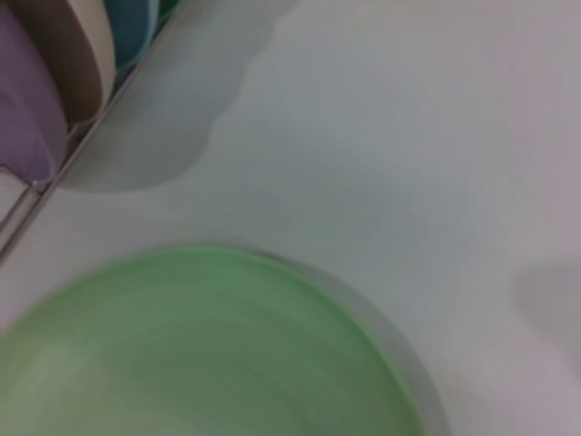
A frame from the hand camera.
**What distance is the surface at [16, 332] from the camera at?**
Maybe 23.5 cm.

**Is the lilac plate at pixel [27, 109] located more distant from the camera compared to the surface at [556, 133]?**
No

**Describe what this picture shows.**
A round green plate or shallow dish lies on a pale surface, with purple, beige, blue and green dishes standing in a wire rack at the upper left.

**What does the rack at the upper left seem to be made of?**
It seems to be made of metal wire.

